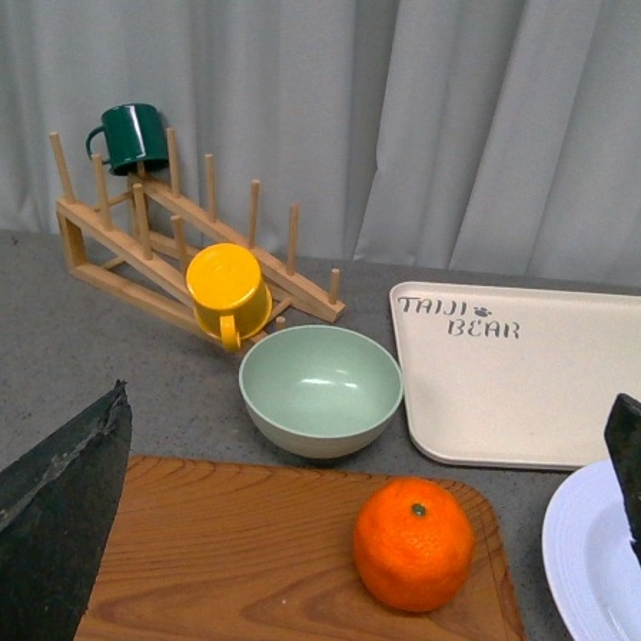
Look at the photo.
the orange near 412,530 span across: 7.2 centimetres
